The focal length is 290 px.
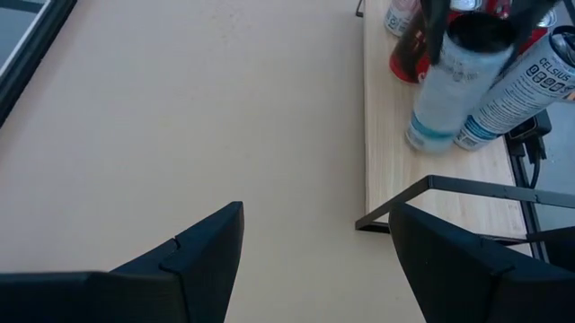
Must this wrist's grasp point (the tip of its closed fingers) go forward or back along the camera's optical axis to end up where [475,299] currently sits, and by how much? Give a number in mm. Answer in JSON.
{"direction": "back", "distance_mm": 45}

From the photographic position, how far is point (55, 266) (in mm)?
330

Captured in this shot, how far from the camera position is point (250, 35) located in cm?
51.9

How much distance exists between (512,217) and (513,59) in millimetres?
201

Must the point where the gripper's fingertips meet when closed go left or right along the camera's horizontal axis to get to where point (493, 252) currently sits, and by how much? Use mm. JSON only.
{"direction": "right", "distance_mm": 37}

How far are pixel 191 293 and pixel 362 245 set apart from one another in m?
0.350

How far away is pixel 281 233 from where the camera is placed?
1.244 ft

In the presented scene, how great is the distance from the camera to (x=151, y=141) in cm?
41.4

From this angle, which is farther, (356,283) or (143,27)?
(143,27)

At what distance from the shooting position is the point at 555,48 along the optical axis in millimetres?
257

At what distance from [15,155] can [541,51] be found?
0.612 meters

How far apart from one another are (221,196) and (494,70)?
33.6cm

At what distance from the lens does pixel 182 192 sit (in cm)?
38.7

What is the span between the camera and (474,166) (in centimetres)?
39.3

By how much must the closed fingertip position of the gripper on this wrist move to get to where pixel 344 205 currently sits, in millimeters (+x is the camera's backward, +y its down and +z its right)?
(-296, 38, 66)

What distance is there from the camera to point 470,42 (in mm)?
269

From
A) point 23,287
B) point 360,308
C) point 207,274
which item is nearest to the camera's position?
point 23,287

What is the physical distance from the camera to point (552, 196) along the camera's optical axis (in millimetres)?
230

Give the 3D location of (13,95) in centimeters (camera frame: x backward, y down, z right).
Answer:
(-41.3, -10.0, -39.8)

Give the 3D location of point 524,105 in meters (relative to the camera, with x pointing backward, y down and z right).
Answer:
(-0.298, -0.062, 0.242)

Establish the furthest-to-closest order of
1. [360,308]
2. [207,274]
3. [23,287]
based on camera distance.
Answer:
[360,308] → [207,274] → [23,287]

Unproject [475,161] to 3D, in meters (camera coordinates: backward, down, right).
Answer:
(-0.395, -0.004, 0.254)

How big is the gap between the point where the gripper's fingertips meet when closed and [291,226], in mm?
282

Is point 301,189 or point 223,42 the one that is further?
point 223,42

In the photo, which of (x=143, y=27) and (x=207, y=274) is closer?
(x=207, y=274)

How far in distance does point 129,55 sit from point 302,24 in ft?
1.006

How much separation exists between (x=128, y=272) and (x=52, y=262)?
1.235ft
